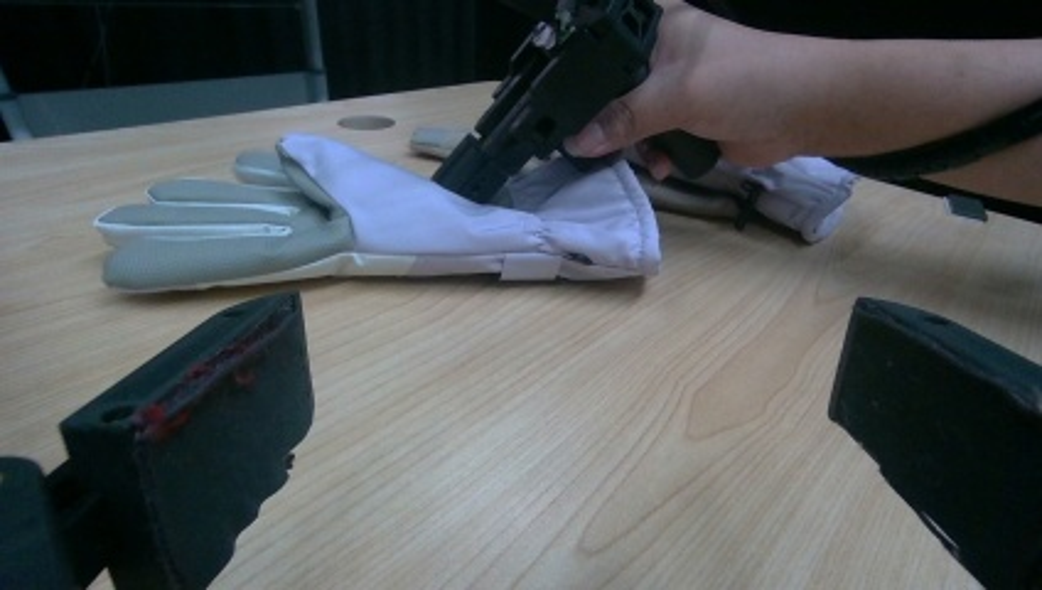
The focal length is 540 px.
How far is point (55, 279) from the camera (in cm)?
23.2
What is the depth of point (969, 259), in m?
0.31
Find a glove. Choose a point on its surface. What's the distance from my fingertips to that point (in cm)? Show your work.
Where the fingertips would meet: at (566, 330), depth ≈ 11.4 cm
Glove: at (337, 215), depth ≈ 23.8 cm
Forward = object depth - fingertip depth = 23.8 - 11.4 = 12.4 cm
Right of the fingertips ≈ -9.1 cm
Down from the fingertips ≈ -4.3 cm
Straight-line distance = √(forward² + right² + down²) = √(12.4² + (-9.1)² + (-4.3)²) = 16.0 cm
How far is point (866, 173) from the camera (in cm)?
27.1
